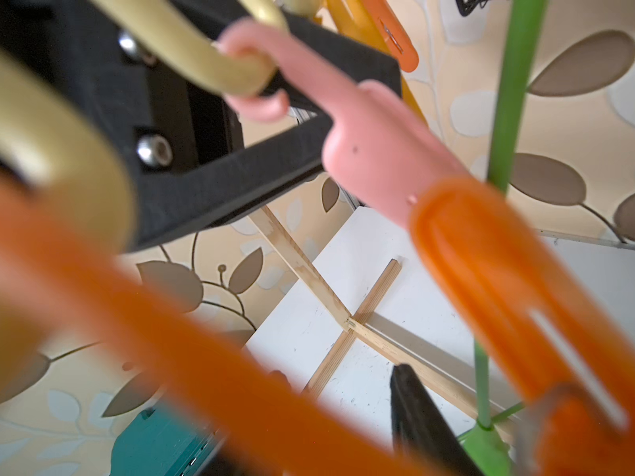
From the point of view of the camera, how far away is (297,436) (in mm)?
46

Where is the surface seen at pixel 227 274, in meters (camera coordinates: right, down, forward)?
(-0.194, 0.074, 0.601)

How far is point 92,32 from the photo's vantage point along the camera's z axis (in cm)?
6.1

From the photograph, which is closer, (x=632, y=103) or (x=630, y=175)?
(x=632, y=103)

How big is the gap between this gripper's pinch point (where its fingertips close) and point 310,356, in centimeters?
40.1

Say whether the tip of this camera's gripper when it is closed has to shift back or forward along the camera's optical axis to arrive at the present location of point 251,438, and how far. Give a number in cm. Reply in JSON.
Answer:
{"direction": "back", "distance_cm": 5.1}

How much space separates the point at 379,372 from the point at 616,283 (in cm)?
29.9

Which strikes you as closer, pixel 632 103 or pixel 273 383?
pixel 273 383

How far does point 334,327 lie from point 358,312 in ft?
0.212

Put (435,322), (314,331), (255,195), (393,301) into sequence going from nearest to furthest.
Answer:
(255,195) < (435,322) < (393,301) < (314,331)

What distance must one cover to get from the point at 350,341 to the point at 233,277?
308mm

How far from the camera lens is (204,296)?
0.585 m

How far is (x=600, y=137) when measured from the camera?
24.9 cm

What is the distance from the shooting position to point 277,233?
326 millimetres

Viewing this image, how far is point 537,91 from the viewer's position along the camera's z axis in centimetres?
26.2

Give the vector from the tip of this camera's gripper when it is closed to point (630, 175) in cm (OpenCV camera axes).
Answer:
(31.6, -10.9, 15.6)

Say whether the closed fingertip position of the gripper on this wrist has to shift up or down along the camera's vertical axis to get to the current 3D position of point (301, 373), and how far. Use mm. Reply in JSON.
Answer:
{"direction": "down", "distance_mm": 165}

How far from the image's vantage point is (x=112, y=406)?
541 millimetres

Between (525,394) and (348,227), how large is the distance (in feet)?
1.998

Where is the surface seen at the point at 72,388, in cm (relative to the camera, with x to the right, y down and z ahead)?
(-42.7, 24.6, 50.2)

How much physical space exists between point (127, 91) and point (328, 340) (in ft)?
1.501

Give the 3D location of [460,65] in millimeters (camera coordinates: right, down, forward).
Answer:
(170, -192, 303)

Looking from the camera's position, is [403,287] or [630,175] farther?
[403,287]

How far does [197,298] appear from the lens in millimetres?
578

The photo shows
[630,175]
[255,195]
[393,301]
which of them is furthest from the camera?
[393,301]

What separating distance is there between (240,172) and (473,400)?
1.142ft

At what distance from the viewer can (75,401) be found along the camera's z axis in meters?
0.508
